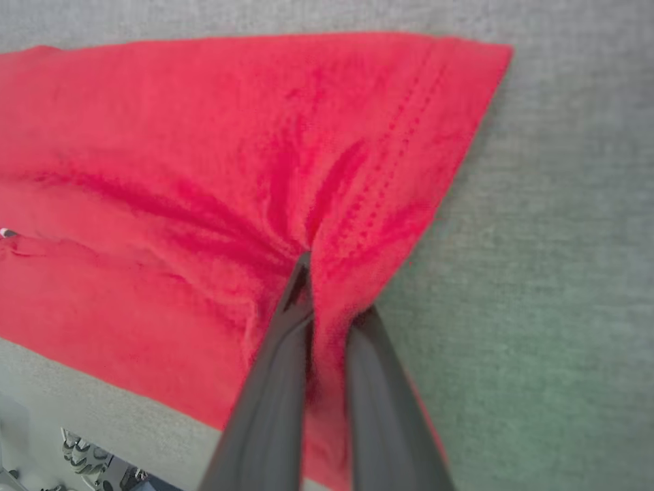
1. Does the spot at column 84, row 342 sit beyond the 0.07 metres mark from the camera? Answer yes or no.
yes
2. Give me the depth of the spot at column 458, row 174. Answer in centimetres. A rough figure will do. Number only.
9
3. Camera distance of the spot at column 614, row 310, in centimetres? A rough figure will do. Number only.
8
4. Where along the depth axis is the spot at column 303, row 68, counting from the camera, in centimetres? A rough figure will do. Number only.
10
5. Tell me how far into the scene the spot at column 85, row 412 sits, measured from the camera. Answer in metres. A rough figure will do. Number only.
0.18
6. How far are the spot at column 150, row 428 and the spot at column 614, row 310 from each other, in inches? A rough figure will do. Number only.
7
